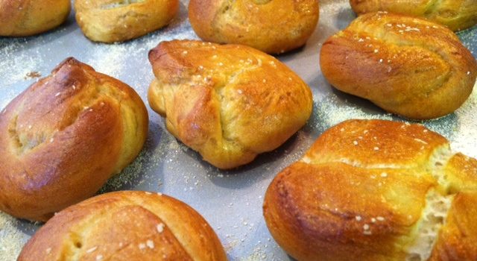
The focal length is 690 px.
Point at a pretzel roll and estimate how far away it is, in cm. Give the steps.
Position in the image: (226, 100)
Endpoints: (156, 77), (305, 122)
Apparent span = sqrt((305 - 156)^2 + (122 - 77)^2) = 156 px
Actual span: about 8.5 cm
Depth = focal length * actual span / apparent span = 690 * 8.5 / 156 = 37.6 cm
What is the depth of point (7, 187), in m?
0.352
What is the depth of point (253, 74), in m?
0.383
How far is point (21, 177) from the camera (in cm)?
35.0
